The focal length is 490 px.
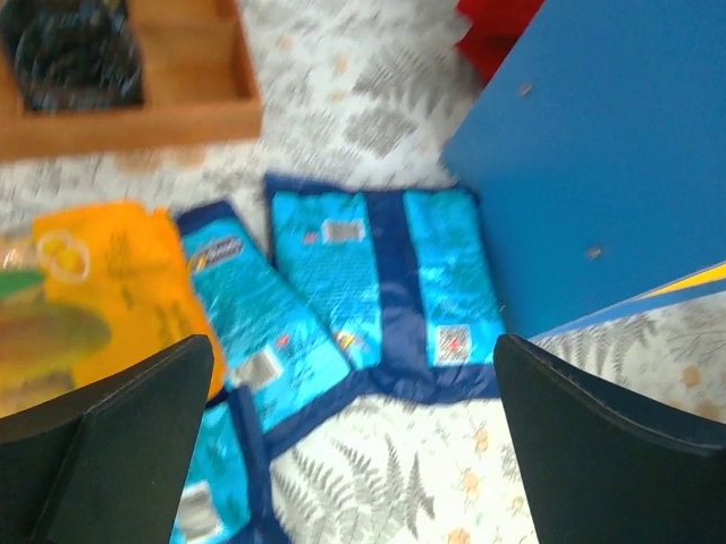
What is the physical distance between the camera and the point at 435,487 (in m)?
0.372

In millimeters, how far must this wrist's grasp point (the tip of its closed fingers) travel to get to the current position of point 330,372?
206

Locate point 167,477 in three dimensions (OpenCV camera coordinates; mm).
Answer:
(-45, 48, 112)

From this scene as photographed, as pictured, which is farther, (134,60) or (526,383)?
(134,60)

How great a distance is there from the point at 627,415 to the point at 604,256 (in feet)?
0.836

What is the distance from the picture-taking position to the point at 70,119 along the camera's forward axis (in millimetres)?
352

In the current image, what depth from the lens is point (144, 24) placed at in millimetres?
399

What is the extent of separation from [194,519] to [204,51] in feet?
1.235

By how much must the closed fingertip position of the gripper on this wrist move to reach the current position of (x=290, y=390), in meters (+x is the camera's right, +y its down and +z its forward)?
(-0.048, 0.062, 0.189)

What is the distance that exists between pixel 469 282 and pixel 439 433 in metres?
0.123

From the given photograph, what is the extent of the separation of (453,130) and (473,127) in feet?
0.255

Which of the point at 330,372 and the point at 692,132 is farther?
the point at 330,372

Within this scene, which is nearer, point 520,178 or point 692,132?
point 692,132

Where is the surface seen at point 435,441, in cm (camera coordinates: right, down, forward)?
(5.7, 13.4, 38.4)

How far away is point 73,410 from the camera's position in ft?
0.278

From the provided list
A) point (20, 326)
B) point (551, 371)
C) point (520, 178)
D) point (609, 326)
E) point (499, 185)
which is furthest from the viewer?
point (609, 326)

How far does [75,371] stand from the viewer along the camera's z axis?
260mm

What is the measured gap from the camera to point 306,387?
34.2 centimetres

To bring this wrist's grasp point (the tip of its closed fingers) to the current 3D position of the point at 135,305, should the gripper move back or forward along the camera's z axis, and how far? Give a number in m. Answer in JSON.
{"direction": "forward", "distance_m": 0.127}

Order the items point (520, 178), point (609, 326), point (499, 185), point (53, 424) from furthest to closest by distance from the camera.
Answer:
1. point (609, 326)
2. point (499, 185)
3. point (520, 178)
4. point (53, 424)

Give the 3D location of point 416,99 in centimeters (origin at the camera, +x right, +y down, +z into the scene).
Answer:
(5.5, -17.7, 50.1)

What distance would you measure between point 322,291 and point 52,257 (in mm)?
173

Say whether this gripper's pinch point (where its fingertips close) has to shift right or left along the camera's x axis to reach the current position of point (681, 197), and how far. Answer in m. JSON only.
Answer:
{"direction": "right", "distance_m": 0.169}

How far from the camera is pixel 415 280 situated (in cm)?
37.9

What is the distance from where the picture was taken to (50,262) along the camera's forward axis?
0.276 meters

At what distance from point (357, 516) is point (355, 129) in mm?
336

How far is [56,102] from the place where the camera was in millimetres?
347
